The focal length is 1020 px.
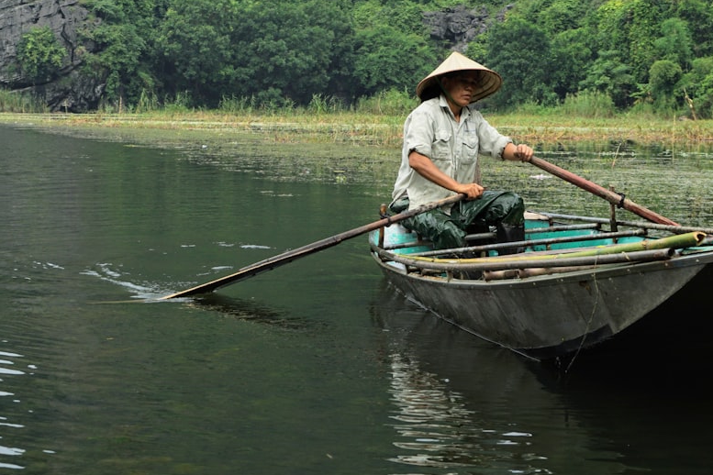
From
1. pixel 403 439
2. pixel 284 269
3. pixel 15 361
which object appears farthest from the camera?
pixel 284 269

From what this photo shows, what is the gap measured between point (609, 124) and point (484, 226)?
23462mm

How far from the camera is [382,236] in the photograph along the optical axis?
26.0 feet

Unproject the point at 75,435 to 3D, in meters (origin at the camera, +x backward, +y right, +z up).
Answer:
(-4.56, -1.25, -0.88)

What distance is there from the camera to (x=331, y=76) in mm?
52310

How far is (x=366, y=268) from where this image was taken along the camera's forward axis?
907 centimetres

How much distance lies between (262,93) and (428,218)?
4415 cm

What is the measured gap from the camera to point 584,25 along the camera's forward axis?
4391 centimetres

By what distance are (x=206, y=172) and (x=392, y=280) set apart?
993cm

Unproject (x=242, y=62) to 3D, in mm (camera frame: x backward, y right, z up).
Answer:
(-50508, -5656, 8690)

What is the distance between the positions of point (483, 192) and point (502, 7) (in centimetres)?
4996

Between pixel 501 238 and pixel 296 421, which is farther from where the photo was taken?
pixel 501 238

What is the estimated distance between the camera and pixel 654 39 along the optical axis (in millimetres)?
35435

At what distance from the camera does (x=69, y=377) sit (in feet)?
17.9

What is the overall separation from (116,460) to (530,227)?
437cm

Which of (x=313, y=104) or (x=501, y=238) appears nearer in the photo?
(x=501, y=238)

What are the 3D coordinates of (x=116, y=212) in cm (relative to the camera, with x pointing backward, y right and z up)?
(-1202, -284, 30)

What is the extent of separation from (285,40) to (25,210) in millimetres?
39053

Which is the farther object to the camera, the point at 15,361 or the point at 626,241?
the point at 626,241

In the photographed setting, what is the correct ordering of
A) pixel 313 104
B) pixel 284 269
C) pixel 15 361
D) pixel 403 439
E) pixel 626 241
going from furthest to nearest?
pixel 313 104 > pixel 284 269 > pixel 626 241 > pixel 15 361 > pixel 403 439

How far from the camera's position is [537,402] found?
17.1ft

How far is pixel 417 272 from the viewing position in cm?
661

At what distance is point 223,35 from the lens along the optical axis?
50.6 metres
